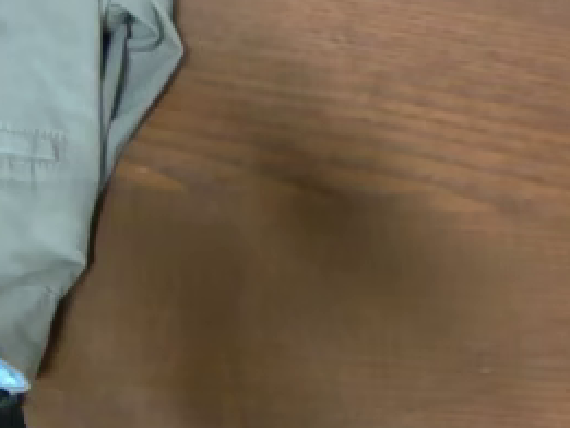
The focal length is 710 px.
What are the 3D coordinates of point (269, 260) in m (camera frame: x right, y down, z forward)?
(-0.006, 0.022, 0.347)

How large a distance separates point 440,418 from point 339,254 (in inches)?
3.53

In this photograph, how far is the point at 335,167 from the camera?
0.370 m

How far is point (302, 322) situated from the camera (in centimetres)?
33.5

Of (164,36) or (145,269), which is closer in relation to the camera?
(145,269)

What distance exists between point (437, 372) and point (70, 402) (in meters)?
0.161

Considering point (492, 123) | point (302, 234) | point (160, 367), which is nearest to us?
point (160, 367)

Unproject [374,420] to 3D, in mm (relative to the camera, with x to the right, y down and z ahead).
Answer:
(41, 92, 318)

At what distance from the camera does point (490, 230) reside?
360 millimetres

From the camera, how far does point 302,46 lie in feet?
1.319

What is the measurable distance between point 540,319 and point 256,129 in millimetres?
174

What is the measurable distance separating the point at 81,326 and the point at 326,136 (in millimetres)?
152

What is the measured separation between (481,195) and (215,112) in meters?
0.148

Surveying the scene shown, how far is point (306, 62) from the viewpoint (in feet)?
1.305

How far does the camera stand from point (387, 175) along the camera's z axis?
37.0 cm

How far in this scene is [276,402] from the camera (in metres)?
0.319

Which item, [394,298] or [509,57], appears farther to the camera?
[509,57]

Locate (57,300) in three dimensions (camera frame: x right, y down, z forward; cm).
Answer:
(-9.4, 3.6, 31.3)

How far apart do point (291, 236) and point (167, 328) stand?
0.073m

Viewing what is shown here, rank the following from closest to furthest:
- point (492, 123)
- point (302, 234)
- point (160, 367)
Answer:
point (160, 367) < point (302, 234) < point (492, 123)

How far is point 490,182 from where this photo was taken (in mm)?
372

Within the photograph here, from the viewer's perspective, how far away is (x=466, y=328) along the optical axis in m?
0.338
